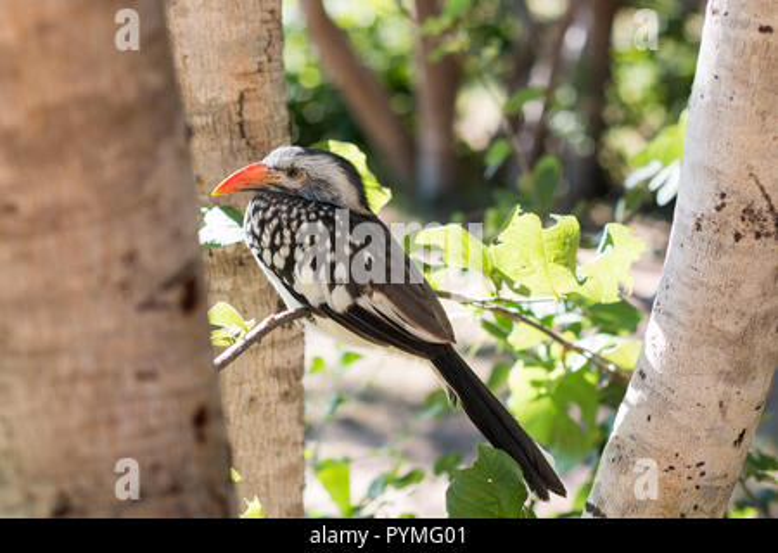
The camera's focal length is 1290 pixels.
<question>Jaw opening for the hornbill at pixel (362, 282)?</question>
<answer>Maybe 9.2 cm.</answer>
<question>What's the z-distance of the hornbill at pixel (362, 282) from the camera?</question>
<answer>Estimated at 104.6 cm.</answer>
